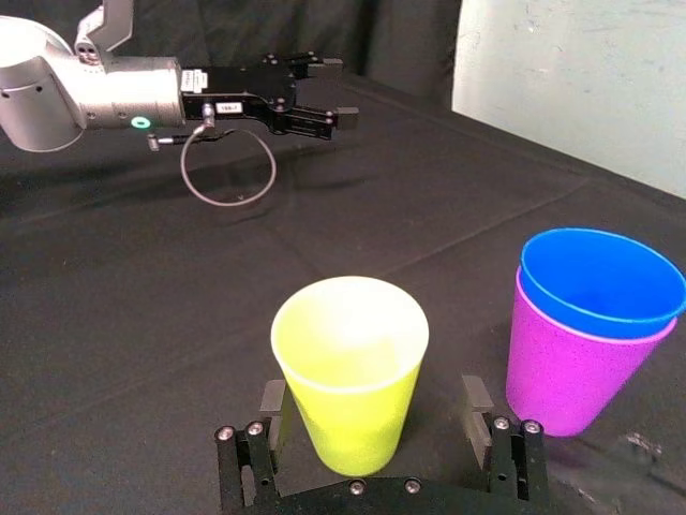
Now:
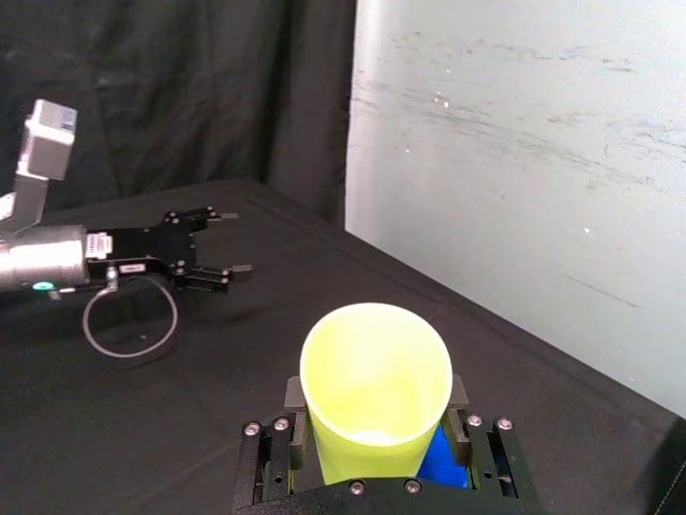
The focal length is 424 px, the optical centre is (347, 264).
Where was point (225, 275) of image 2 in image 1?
[329, 116]
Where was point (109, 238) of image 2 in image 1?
[205, 75]
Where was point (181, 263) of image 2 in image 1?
[281, 100]
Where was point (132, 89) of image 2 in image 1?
out of view
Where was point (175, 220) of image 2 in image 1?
[273, 61]
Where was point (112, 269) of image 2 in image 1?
[207, 106]
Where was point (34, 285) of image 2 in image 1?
[133, 121]
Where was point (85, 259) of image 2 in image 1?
[180, 93]
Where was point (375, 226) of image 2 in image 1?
hidden
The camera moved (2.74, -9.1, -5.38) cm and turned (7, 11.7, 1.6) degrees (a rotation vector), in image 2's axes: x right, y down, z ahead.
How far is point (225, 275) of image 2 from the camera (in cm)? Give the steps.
Match in image 1: (329, 116)
Lens distortion: small
Corrected for the turn = (329, 116) rotated by (-7, -11.7, -1.6) degrees = (239, 170)
Shift in y = 170 − 275 = -105 px
Pixels from centre = 170 − 264 = -94 px
Depth = (focal length × move down − pixels from centre × move ahead) / shift = (424 × (-9.1) − (-94) × (-5.38)) / (-105) = (-3858.4 − 505.72) / (-105) = -4364.12 / (-105) = 41.6 cm
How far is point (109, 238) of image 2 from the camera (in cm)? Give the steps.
Match in image 1: (205, 75)
Lens distortion: small
Corrected for the turn = (205, 75) rotated by (-7, -11.7, -1.6) degrees = (105, 125)
Shift in y = 125 − 238 = -113 px
Pixels from centre = 125 − 264 = -139 px
Depth = (focal length × move down − pixels from centre × move ahead) / shift = (424 × (-9.1) − (-139) × (-5.38)) / (-113) = (-3858.4 − 747.82) / (-113) = -4606.22 / (-113) = 40.8 cm
